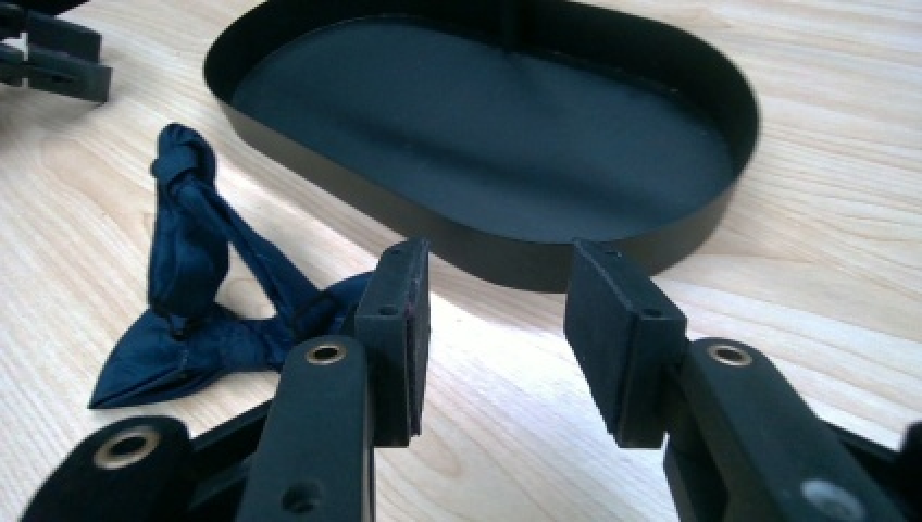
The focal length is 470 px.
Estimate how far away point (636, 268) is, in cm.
8.8
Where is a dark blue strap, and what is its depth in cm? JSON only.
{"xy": [188, 344], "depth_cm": 16.9}
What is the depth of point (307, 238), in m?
0.211
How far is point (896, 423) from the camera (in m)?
0.137
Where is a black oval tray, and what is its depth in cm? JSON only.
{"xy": [520, 125], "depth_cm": 23.7}
